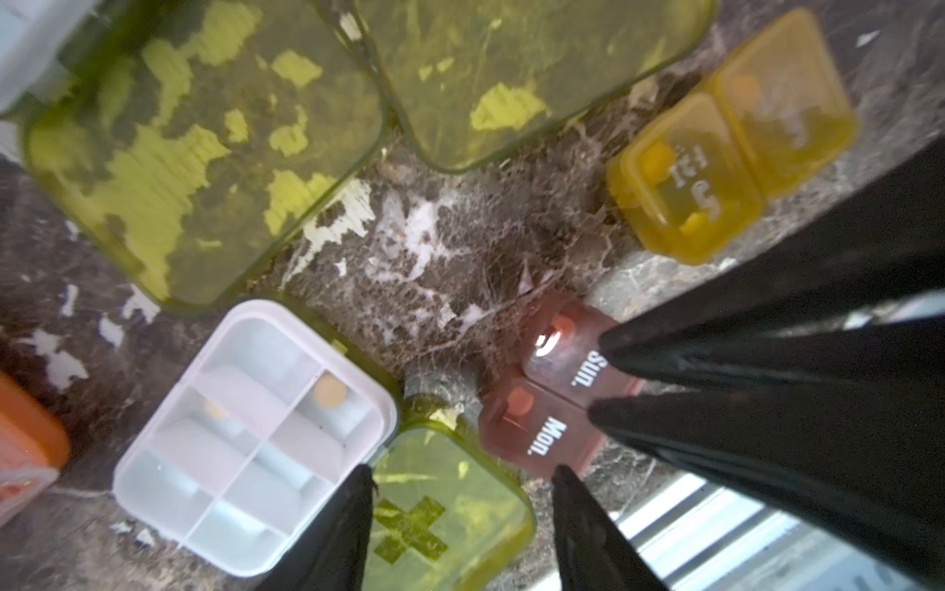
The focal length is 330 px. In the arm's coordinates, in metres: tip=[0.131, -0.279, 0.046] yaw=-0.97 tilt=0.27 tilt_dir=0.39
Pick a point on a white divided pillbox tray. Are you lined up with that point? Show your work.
White divided pillbox tray: at (256, 435)
Where the gripper would land: (456, 407)
Offset right in the image ≈ -0.066 m
Offset up in the image ≈ 0.005 m, after correcting for the viewing angle (in raw pixels, the point is below the landing spot)
Image right, in the arm's axes = (cos(yaw), sin(yaw)) = (cos(-0.97), sin(-0.97)) = (0.565, -0.825)
Image up, in the arm's axes = (-sin(yaw), cos(yaw)) = (0.825, 0.565)
Move = offset right × image right + offset up × image up = -0.066 × (0.565, -0.825) + 0.005 × (0.825, 0.565) = (-0.033, 0.057) m
Target = tip + move = (0.131, -0.279) + (-0.033, 0.057) = (0.098, -0.222) m
Distance to move = √((-0.033)² + 0.057²) = 0.066 m
Lined up (within 0.02 m)? 0.066 ≥ 0.02, so no
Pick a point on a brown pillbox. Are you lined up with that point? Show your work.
Brown pillbox: at (551, 399)
Where the gripper would land: (456, 407)
Offset right in the image ≈ 0.032 m
Offset up in the image ≈ 0.015 m
Image right, in the arm's axes = (cos(yaw), sin(yaw)) = (cos(-0.97), sin(-0.97)) = (0.565, -0.825)
Image up, in the arm's axes = (-sin(yaw), cos(yaw)) = (0.825, 0.565)
Move = offset right × image right + offset up × image up = 0.032 × (0.565, -0.825) + 0.015 × (0.825, 0.565) = (0.030, -0.018) m
Target = tip + move = (0.131, -0.279) + (0.030, -0.018) = (0.161, -0.297) m
Distance to move = √(0.030² + (-0.018)²) = 0.035 m
Lined up (within 0.02 m)? 0.035 ≥ 0.02, so no
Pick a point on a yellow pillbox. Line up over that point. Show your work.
Yellow pillbox: at (716, 153)
Where the gripper would land: (456, 407)
Offset right in the image ≈ 0.073 m
Offset up in the image ≈ 0.086 m
Image right, in the arm's axes = (cos(yaw), sin(yaw)) = (cos(-0.97), sin(-0.97)) = (0.565, -0.825)
Image up, in the arm's axes = (-sin(yaw), cos(yaw)) = (0.825, 0.565)
Move = offset right × image right + offset up × image up = 0.073 × (0.565, -0.825) + 0.086 × (0.825, 0.565) = (0.112, -0.012) m
Target = tip + move = (0.131, -0.279) + (0.112, -0.012) = (0.243, -0.291) m
Distance to move = √(0.112² + (-0.012)²) = 0.113 m
Lined up before moving (within 0.02 m)? 0.113 ≥ 0.02, so no
